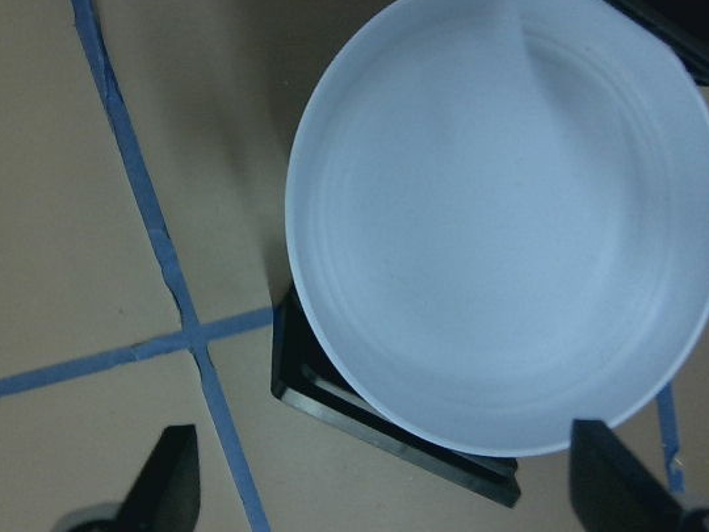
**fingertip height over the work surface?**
Approx. 15.1 centimetres

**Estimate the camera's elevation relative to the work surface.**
Approx. 29.2 centimetres

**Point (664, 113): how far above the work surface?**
Approx. 3.7 centimetres

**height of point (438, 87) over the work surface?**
Approx. 2.5 centimetres

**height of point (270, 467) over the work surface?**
Approx. 0.0 centimetres

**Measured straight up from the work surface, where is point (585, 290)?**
Approx. 3.2 centimetres

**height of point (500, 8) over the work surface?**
Approx. 4.3 centimetres

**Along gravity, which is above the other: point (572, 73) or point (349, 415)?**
Point (349, 415)

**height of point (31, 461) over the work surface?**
Approx. 0.0 centimetres

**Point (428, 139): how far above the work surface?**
Approx. 2.5 centimetres

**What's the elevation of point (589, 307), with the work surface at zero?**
Approx. 3.5 centimetres

